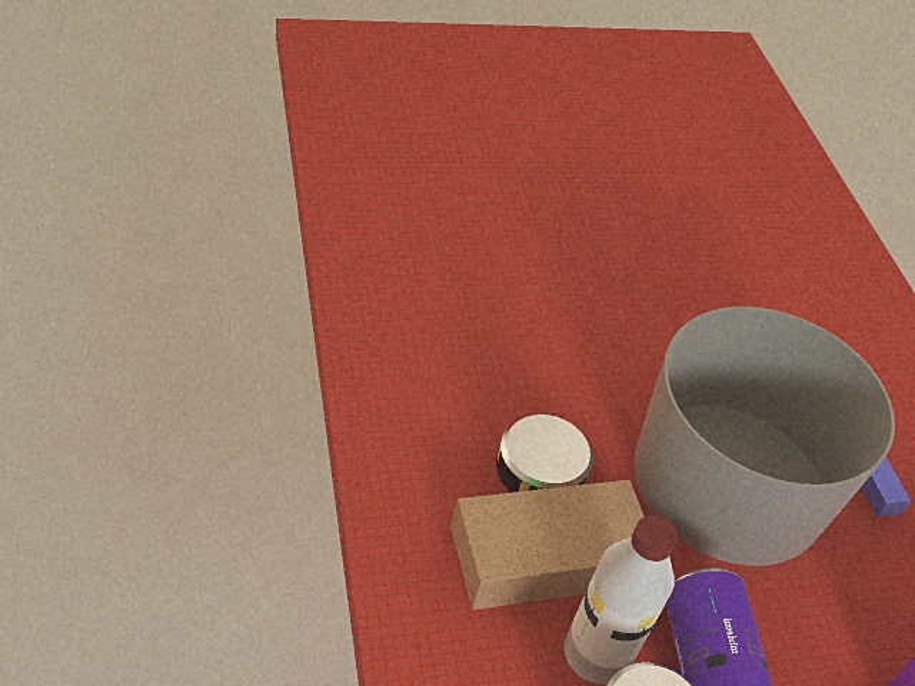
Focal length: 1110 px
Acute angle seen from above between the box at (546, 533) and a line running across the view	13°
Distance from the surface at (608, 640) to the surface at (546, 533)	4.5 in
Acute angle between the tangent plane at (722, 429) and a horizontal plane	0°
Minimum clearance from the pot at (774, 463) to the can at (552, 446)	1.8 in
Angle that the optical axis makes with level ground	46°
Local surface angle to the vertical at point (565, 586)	0°
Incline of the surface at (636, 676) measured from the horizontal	1°
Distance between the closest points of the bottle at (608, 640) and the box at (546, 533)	0.9 in
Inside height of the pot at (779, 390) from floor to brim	5.1 in
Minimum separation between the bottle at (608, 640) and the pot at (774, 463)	4.2 in
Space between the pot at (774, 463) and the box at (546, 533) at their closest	1.0 in
